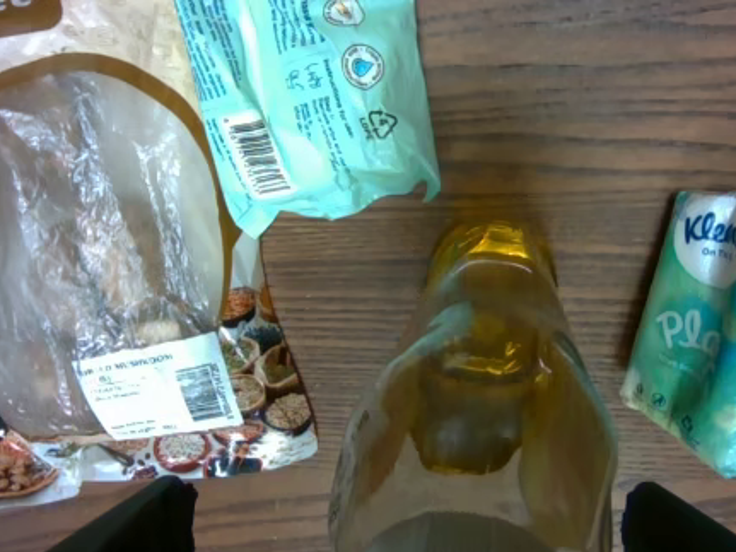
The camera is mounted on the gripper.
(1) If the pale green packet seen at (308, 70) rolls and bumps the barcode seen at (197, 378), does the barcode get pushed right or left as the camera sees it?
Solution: Left.
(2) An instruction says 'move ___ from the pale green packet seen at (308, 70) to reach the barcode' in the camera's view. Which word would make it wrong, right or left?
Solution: Right.
